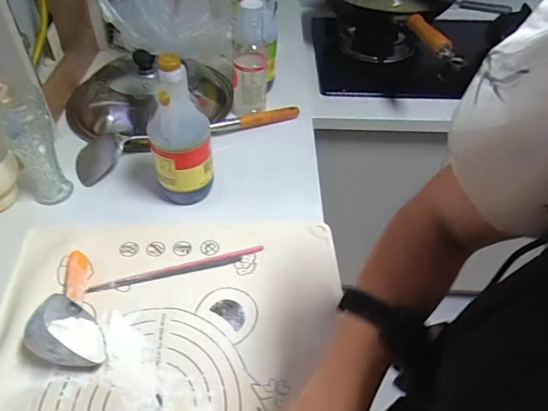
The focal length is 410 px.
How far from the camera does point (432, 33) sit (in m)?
1.02

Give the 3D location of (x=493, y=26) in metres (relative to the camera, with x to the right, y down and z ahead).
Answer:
(0.610, -0.500, 1.269)

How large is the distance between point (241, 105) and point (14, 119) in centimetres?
39.8

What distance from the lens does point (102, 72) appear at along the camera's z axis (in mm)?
890

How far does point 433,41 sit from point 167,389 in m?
0.99

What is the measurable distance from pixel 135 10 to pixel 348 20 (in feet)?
2.04

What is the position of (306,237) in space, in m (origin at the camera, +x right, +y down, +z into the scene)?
(0.046, 0.048, 0.617)

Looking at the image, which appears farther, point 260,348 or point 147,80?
point 147,80

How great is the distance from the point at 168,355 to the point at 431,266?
0.30m

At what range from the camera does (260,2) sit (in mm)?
693

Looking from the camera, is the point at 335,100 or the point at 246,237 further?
the point at 335,100

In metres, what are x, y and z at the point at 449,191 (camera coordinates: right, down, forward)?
(0.139, -0.010, 0.349)

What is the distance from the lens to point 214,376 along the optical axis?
45.2 centimetres

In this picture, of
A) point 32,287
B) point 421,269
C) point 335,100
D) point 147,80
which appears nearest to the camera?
point 421,269

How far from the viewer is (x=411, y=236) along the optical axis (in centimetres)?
37.0

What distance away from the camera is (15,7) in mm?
852

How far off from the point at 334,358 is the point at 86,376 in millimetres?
290

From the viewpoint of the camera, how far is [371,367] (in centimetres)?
32.0

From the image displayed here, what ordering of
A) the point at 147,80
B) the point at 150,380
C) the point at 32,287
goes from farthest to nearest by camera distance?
the point at 147,80, the point at 32,287, the point at 150,380

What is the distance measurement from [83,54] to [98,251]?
0.62 m

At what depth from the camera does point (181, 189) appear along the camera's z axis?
1.986ft

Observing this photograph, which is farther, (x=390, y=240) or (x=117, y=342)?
(x=117, y=342)

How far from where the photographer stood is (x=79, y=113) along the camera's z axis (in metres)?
0.78
